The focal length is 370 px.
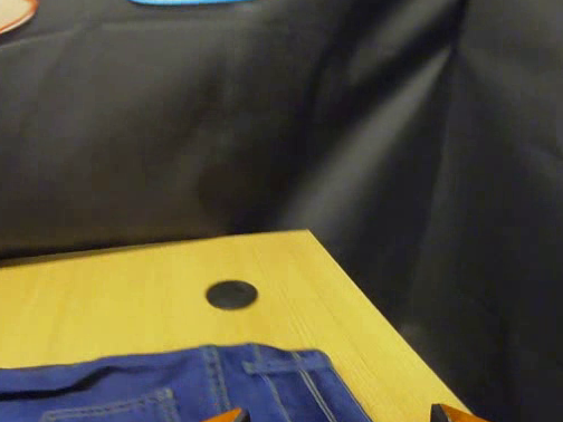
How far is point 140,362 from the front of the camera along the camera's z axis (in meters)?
0.26

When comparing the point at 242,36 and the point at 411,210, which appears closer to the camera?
the point at 242,36

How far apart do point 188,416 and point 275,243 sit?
325 mm

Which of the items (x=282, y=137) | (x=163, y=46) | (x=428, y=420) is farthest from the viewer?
(x=282, y=137)

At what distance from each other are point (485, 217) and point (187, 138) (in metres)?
0.49

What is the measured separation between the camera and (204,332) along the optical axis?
30.8 cm

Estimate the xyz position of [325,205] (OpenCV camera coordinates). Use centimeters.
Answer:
(7.1, -1.0, 57.3)

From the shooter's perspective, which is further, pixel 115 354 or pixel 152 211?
pixel 152 211

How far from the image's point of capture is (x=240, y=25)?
36.8 centimetres

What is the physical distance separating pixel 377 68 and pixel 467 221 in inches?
13.44

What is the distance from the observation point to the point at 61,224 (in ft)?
1.25

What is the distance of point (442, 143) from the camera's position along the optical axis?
0.59 metres

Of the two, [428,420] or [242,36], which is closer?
[428,420]

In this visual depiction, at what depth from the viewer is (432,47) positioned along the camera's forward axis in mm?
506

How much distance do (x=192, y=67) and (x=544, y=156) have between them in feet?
1.66

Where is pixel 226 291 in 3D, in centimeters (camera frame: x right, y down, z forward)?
(-6.2, 9.8, 37.6)

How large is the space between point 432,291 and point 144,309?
575 mm

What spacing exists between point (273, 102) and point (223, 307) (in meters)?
0.29

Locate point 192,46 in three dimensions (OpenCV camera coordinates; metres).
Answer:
(-0.106, -0.211, 0.353)

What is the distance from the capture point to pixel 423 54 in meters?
0.51

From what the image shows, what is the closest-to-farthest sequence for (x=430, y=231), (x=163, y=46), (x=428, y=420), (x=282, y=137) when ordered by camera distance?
(x=428, y=420) < (x=163, y=46) < (x=282, y=137) < (x=430, y=231)

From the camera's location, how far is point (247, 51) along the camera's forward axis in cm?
39.2

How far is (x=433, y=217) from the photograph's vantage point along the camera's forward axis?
24.83 inches
